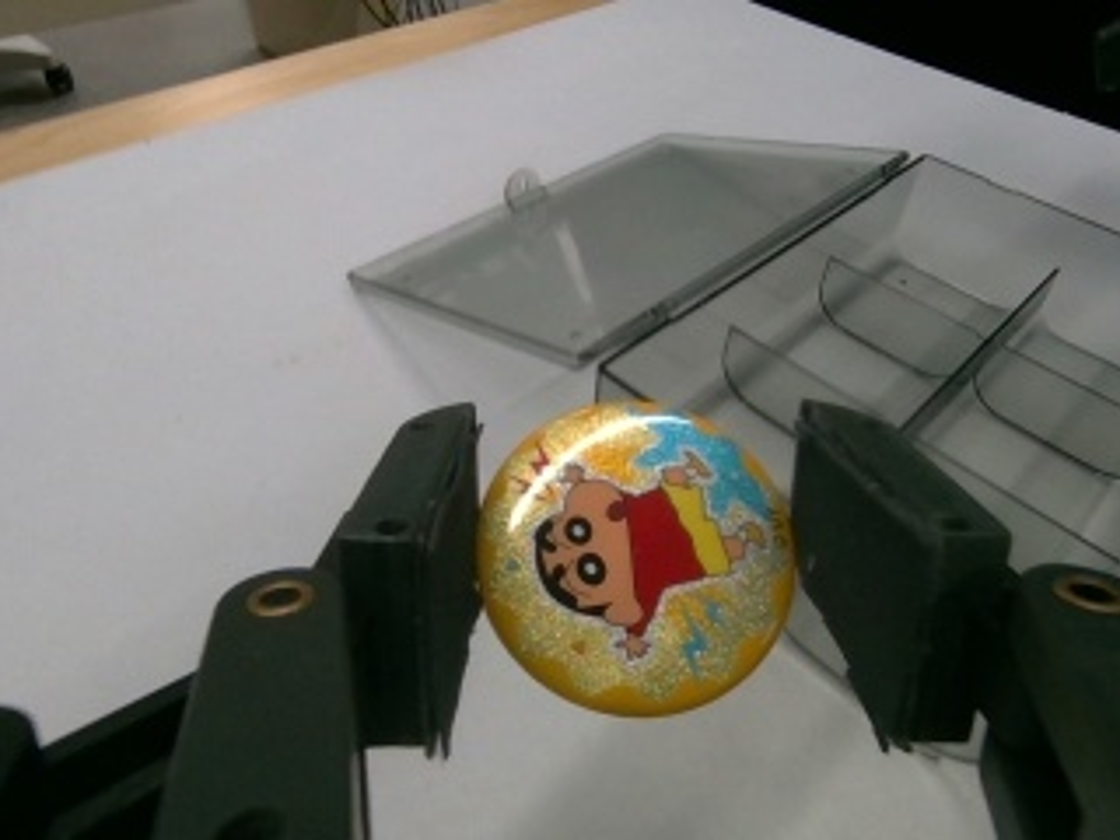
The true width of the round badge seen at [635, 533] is 1.5 inches.
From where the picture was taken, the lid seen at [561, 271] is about 11.6 inches away.
